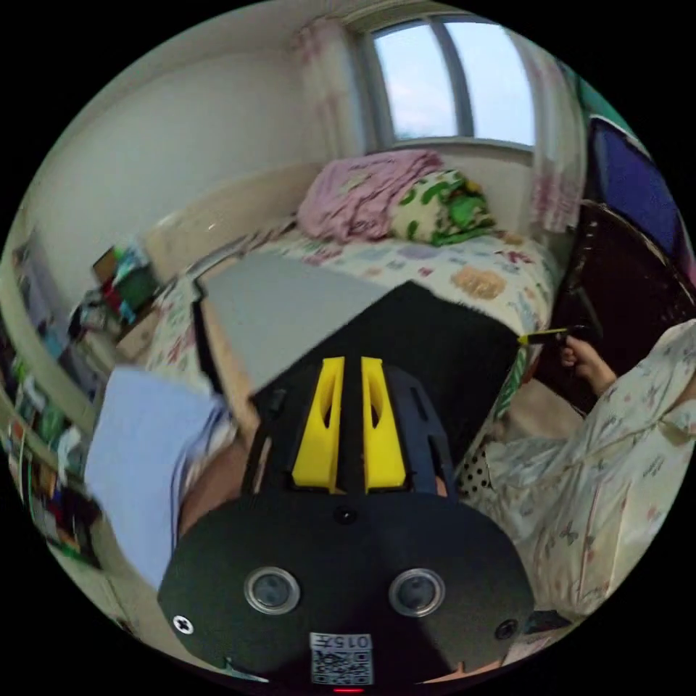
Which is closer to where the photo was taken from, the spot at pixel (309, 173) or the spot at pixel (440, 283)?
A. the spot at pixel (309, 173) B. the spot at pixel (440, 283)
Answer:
B
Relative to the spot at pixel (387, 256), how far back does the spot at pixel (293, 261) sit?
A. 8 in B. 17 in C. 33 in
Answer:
A
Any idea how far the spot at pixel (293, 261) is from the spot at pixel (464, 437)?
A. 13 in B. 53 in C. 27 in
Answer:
B
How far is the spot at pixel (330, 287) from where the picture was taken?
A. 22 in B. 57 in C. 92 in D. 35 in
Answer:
D
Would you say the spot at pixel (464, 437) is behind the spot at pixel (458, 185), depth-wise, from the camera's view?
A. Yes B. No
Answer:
B
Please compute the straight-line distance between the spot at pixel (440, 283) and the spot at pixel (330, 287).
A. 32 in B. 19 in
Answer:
B
